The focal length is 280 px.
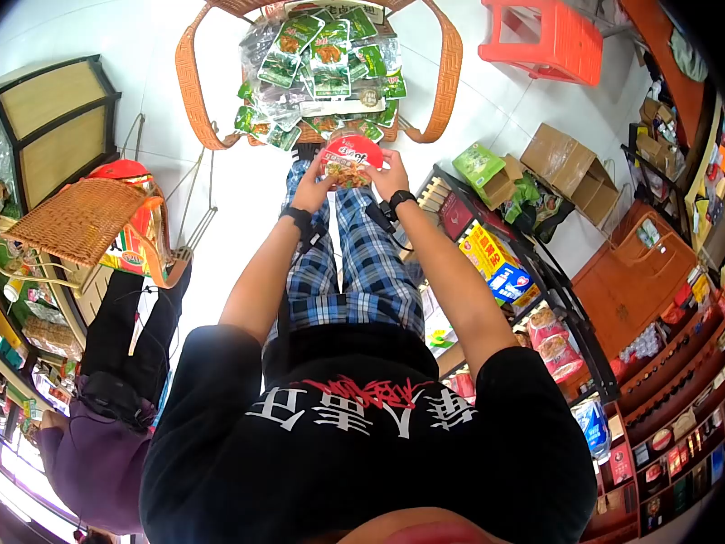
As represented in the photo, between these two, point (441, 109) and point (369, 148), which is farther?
point (369, 148)

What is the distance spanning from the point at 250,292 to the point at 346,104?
466mm

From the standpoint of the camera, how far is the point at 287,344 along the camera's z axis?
0.50 m

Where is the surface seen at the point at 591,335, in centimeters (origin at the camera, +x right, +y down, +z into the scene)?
(86.4, 21.9, 76.0)

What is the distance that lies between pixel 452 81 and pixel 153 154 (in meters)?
1.26

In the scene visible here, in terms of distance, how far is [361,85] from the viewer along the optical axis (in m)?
0.57

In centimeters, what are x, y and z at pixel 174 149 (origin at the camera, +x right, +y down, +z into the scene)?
(-82.4, -56.8, 95.1)

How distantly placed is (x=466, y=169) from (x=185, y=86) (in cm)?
110.5

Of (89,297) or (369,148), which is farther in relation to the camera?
(89,297)

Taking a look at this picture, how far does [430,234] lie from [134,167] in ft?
2.64

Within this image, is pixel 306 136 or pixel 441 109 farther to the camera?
pixel 306 136

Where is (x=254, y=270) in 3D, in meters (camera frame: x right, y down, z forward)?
(-0.168, -0.004, 0.417)

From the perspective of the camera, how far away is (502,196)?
43.15 inches

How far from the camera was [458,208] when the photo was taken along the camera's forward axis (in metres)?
1.20

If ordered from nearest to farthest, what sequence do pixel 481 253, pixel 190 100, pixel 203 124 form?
pixel 190 100
pixel 203 124
pixel 481 253

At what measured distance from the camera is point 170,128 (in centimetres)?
88.2

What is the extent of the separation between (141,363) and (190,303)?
0.62 metres

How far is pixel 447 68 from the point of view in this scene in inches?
16.22

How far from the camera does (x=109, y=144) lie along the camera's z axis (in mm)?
777

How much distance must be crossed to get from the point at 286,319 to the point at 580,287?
214.8 cm

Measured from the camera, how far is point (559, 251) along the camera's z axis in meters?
1.44

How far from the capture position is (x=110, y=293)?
36.29 inches

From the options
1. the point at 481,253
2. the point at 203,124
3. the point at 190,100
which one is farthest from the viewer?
the point at 481,253
